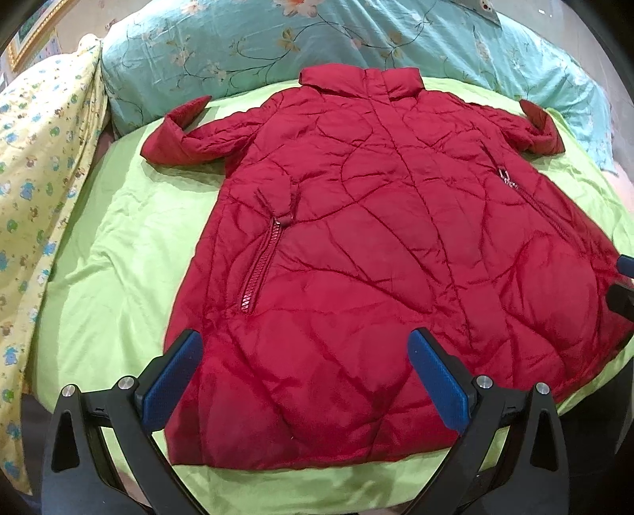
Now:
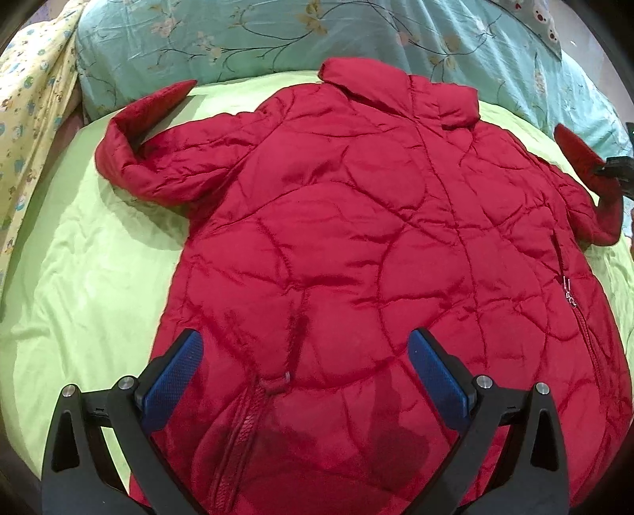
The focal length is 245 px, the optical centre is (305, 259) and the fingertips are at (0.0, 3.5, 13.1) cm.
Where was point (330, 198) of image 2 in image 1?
[310, 142]
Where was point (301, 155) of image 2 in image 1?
[291, 124]
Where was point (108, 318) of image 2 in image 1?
[168, 232]
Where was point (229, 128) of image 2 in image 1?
[245, 117]
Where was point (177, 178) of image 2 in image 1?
[217, 143]
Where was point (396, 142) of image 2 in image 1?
[353, 111]
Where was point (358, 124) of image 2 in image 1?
[327, 106]
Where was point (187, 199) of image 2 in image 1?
[226, 151]
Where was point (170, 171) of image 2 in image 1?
[212, 140]
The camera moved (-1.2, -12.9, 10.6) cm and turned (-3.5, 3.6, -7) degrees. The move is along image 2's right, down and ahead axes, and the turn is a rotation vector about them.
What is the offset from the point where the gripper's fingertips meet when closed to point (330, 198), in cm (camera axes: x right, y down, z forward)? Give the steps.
Same point in image 1: (310, 142)
Lens distortion: too large to triangulate
Depth by eye ≈ 18.9 cm
Right of the camera = (x - centre x) × depth / focal length = (330 - 305) × 18.9 / 245 = 1.9 cm
Down from the camera = (y - centre y) × depth / focal length = (198 - 259) × 18.9 / 245 = -4.7 cm
From the fingertips = (right, down, depth) - fingertips = (1.9, -4.7, 18.9) - (0.0, 3.5, 13.1) = (1.9, -8.2, 5.8) cm
Would closing now pinch that exact spot? no
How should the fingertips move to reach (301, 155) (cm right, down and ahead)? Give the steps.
Same point in image 1: (291, 124)
Lens distortion: too large to triangulate
Depth by eye ≈ 20.3 cm
Right of the camera ≈ -0.4 cm
Down from the camera ≈ -9.2 cm
From the fingertips = (right, down, depth) - fingertips = (-0.4, -9.2, 20.3) - (0.0, 3.5, 13.1) = (-0.4, -12.7, 7.2) cm
Would closing now pinch that exact spot? no
